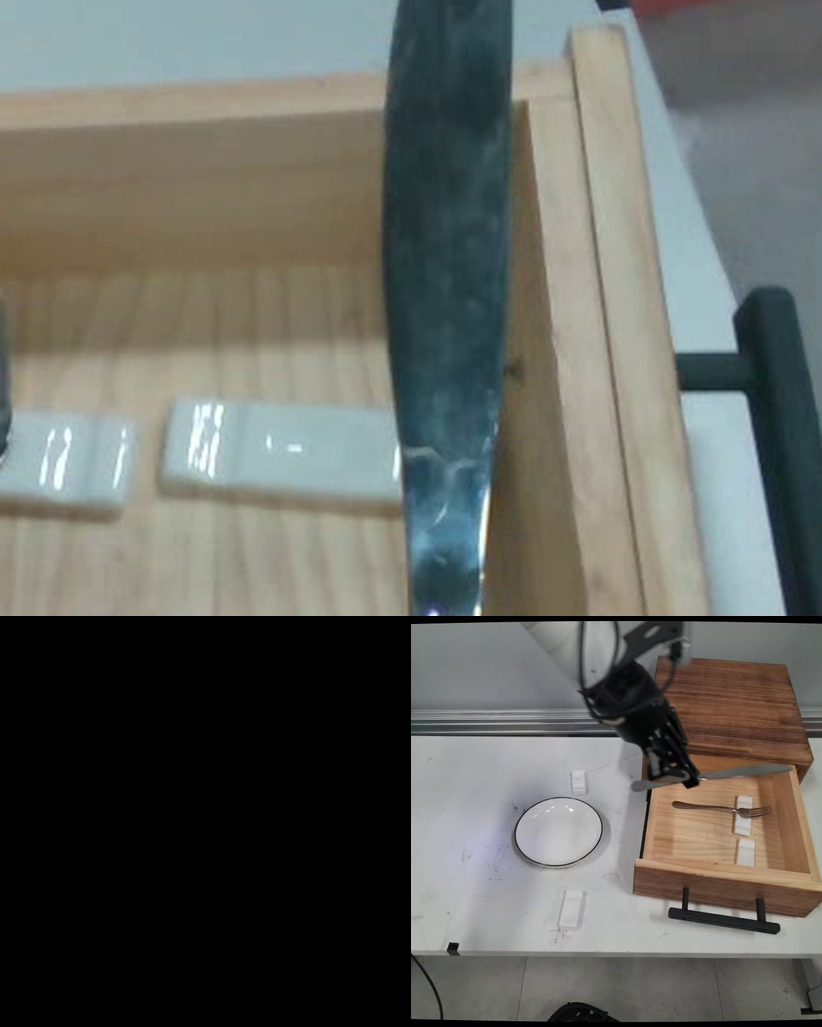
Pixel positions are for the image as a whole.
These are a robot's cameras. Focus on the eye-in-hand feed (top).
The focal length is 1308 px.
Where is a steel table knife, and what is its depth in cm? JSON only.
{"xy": [447, 280], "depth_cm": 17.5}
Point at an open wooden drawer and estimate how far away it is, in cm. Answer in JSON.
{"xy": [593, 392], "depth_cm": 37.8}
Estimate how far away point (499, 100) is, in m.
0.17
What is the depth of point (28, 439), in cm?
47.7
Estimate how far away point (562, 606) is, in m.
0.38
